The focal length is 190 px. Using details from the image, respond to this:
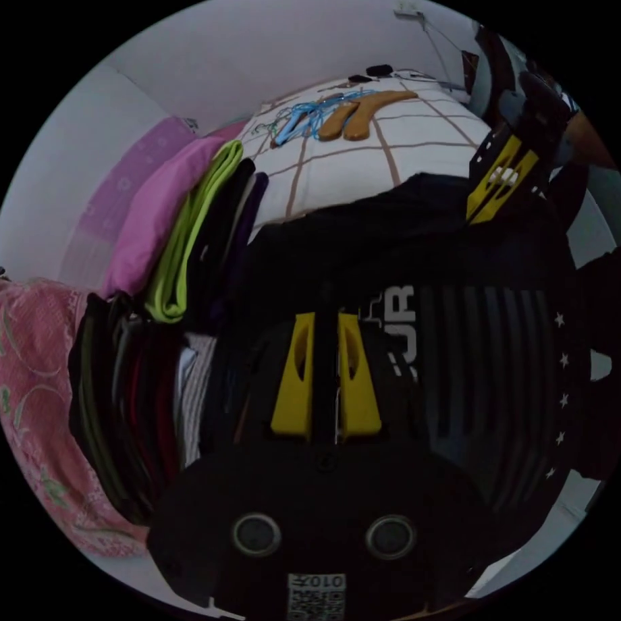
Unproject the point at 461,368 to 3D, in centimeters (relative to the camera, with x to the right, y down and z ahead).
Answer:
(15.7, 5.9, 15.3)

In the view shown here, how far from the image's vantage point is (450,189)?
0.201 m

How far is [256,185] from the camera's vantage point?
0.375 metres

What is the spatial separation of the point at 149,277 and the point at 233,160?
0.908 ft

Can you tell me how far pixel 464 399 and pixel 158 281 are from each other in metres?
0.398

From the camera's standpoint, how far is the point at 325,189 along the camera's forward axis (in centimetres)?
32.2

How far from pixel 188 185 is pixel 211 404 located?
1.157 ft

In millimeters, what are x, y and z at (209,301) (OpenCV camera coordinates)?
(-155, -15, 269)

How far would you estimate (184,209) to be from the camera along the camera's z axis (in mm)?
234

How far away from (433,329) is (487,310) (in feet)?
0.240

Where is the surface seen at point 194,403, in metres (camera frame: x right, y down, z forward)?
(-0.193, 0.151, 0.255)

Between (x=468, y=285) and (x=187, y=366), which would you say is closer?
(x=468, y=285)

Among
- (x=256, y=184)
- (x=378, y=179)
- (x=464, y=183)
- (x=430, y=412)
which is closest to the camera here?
(x=430, y=412)

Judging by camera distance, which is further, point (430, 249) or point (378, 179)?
point (378, 179)

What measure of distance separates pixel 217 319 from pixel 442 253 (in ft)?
1.071

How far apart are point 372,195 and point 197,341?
388 millimetres

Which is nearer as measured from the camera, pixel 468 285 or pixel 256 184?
pixel 468 285

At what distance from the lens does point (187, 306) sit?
0.246 metres

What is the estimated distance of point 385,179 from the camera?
273 millimetres

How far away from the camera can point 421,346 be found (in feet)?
0.580

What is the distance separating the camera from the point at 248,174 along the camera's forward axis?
32.3cm

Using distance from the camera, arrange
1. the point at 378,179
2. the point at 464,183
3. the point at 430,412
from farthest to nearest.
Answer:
1. the point at 378,179
2. the point at 464,183
3. the point at 430,412

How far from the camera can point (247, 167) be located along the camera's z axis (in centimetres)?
31.7
